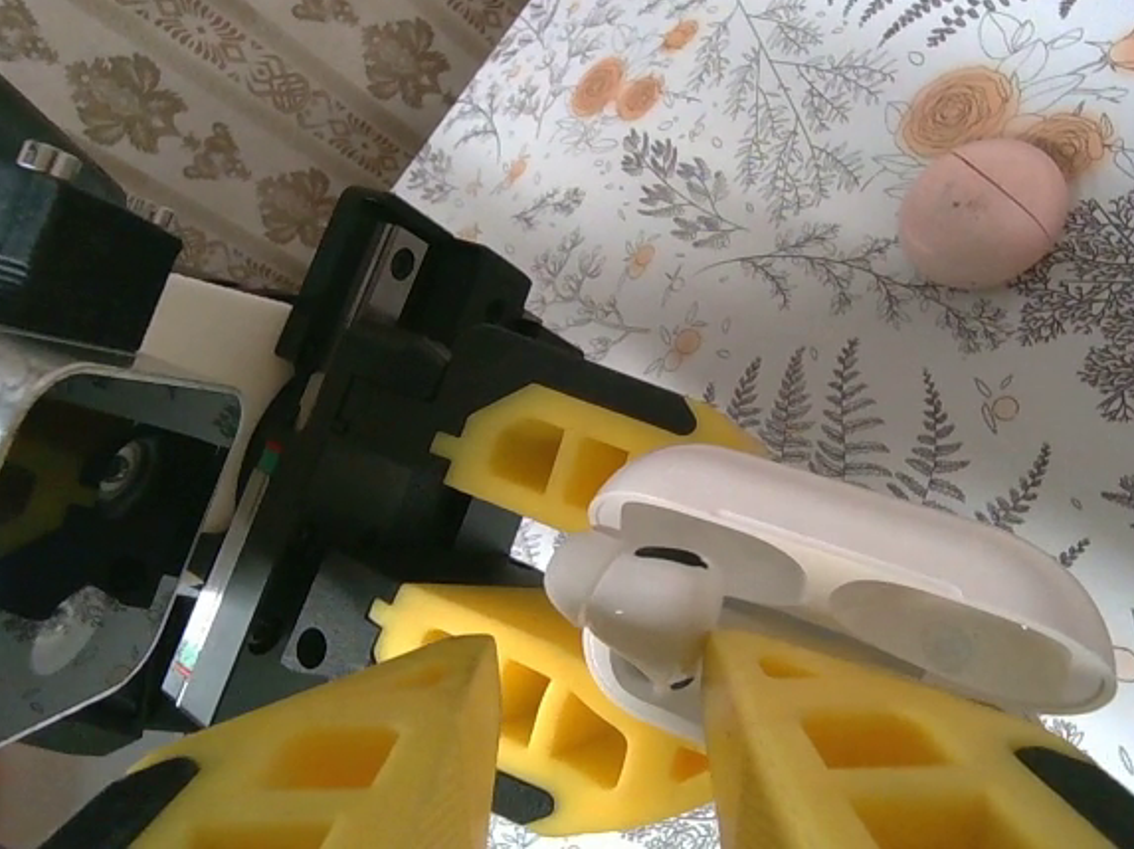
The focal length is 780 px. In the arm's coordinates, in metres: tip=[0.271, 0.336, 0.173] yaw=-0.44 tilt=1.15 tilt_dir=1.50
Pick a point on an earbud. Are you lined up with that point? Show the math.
Earbud: at (634, 602)
Going straight down, the gripper lands at: (619, 672)
Error right in the picture ≈ 0.007 m
Error up in the picture ≈ 0.007 m
Picture right, in the arm's axes = (cos(yaw), sin(yaw)) = (cos(-0.44), sin(-0.44)) = (0.905, -0.426)
Picture up, in the arm's axes = (-sin(yaw), cos(yaw)) = (0.426, 0.905)
Move = error right * picture right + error up * picture up = 0.007 * (0.905, -0.426) + 0.007 * (0.426, 0.905) = (0.009, 0.003) m
Goal = tip + move = (0.271, 0.336) + (0.009, 0.003) = (0.280, 0.339) m
Length of the move = sqrt(0.009^2 + 0.003^2) = 0.009 m
Lined up (within 0.02 m)? 0.009 < 0.02, so yes
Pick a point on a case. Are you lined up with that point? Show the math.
Case: at (881, 563)
Going straight down, the gripper lands at: (619, 672)
Error right in the picture ≈ 0.034 m
Error up in the picture ≈ 0.007 m
Picture right, in the arm's axes = (cos(yaw), sin(yaw)) = (cos(-0.44), sin(-0.44)) = (0.905, -0.426)
Picture up, in the arm's axes = (-sin(yaw), cos(yaw)) = (0.426, 0.905)
Move = error right * picture right + error up * picture up = 0.034 * (0.905, -0.426) + 0.007 * (0.426, 0.905) = (0.034, -0.008) m
Goal = tip + move = (0.271, 0.336) + (0.034, -0.008) = (0.305, 0.328) m
Length of the move = sqrt(0.034^2 + (-0.008)^2) = 0.035 m
Lined up (within 0.02 m)? 0.035 >= 0.02, so no
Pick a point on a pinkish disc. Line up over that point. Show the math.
Pinkish disc: at (984, 206)
Going straight down, the gripper lands at: (619, 672)
Error right in the picture ≈ 0.050 m
Error up in the picture ≈ 0.148 m
Picture right, in the arm's axes = (cos(yaw), sin(yaw)) = (cos(-0.44), sin(-0.44)) = (0.905, -0.426)
Picture up, in the arm's axes = (-sin(yaw), cos(yaw)) = (0.426, 0.905)
Move = error right * picture right + error up * picture up = 0.050 * (0.905, -0.426) + 0.148 * (0.426, 0.905) = (0.108, 0.113) m
Goal = tip + move = (0.271, 0.336) + (0.108, 0.113) = (0.379, 0.449) m
Length of the move = sqrt(0.108^2 + 0.113^2) = 0.156 m
Lined up to begin with (within 0.02 m)? 0.156 >= 0.02, so no
